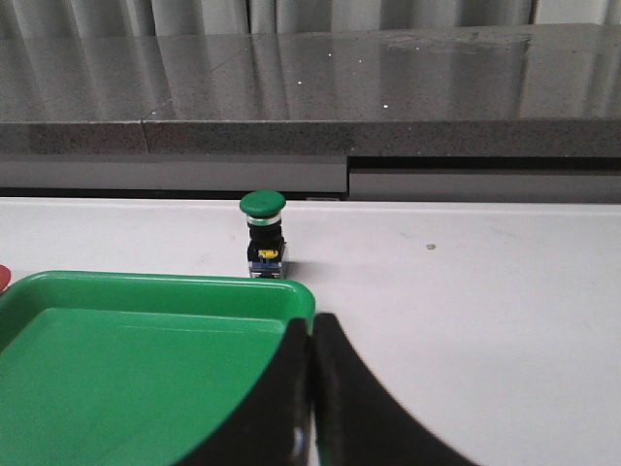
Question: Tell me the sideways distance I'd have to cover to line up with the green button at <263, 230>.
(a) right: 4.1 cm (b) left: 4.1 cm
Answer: (b) left: 4.1 cm

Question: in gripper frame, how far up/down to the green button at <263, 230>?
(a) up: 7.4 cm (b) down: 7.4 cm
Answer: (b) down: 7.4 cm

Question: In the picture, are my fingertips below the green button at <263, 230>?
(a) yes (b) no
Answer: (a) yes

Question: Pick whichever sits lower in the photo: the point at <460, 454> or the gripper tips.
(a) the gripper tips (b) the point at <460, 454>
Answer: (b) the point at <460, 454>

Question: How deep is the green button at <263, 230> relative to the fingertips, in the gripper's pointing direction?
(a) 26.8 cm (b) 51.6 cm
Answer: (a) 26.8 cm

